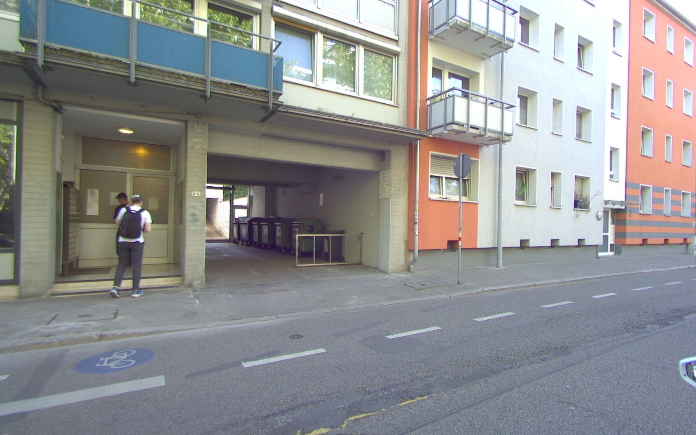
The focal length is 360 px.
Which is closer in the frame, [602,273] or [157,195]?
[157,195]

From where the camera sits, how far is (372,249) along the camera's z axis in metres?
11.0

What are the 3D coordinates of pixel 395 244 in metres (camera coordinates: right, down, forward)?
(1.28, 0.67, 10.21)

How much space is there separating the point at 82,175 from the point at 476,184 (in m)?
10.9

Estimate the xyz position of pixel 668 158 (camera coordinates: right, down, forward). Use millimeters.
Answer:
(17184, -3186, 19296)

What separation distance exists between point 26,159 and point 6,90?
1125 mm

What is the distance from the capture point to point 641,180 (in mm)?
17696

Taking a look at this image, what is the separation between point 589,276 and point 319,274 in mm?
8152

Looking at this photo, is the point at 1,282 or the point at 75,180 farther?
the point at 75,180

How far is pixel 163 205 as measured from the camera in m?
9.40

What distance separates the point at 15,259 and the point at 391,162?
27.1ft

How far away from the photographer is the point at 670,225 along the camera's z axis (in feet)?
64.1

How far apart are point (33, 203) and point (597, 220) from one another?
18.8 meters

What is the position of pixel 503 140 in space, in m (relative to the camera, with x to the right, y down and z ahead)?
(5.29, -2.63, 12.34)

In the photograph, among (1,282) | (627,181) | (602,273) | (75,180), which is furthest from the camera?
(627,181)

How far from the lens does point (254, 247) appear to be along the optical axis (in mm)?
15976

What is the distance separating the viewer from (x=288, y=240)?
47.9 ft

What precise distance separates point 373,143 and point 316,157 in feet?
5.34

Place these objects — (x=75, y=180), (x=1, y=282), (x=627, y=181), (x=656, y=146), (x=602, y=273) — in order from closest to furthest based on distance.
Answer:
(x=1, y=282) → (x=75, y=180) → (x=602, y=273) → (x=627, y=181) → (x=656, y=146)

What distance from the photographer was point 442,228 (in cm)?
1090

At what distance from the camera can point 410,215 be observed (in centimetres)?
1025

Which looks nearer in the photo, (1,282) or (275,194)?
(1,282)

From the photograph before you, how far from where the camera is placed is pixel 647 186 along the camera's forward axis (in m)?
18.1
